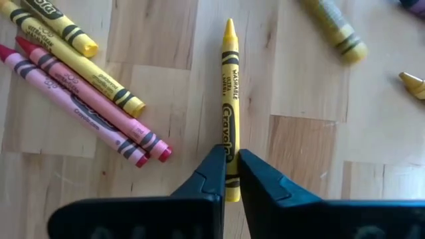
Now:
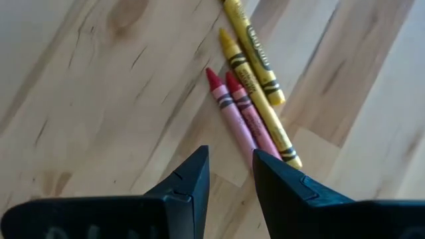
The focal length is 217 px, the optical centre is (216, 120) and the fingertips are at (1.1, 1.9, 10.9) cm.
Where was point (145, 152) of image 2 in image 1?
out of view
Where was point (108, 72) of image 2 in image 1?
out of view
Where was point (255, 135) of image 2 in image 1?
[75, 93]
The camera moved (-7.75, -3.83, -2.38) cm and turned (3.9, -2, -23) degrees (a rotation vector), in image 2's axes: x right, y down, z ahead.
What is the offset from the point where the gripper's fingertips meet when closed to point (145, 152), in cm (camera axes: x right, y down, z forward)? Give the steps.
Same point in image 1: out of view, so can't triangulate
Depth by eye ≈ 12.5 cm
Right of the camera = (x - centre x) * depth / focal length = (145 - 216) * 12.5 / 217 = -4.1 cm
Down from the camera = (y - centre y) * depth / focal length = (152 - 120) * 12.5 / 217 = 1.8 cm
Offset = (right, down, depth) - fingertips = (-4.1, 1.8, 12.5) - (1.1, 1.9, 10.9) = (-5.2, -0.1, 1.6) cm
Between the fingers? no
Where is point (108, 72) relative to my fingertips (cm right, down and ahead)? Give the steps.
Same point in image 1: out of view, so can't triangulate
Depth by eye ≈ 12.6 cm
Right of the camera = (x - centre x) * depth / focal length = (108 - 216) * 12.6 / 217 = -6.3 cm
Down from the camera = (y - centre y) * depth / focal length = (72 - 120) * 12.6 / 217 = -2.8 cm
Offset = (right, down, depth) - fingertips = (-6.3, -2.8, 12.6) - (1.1, 1.9, 10.9) = (-7.4, -4.7, 1.7) cm
Between the fingers? no
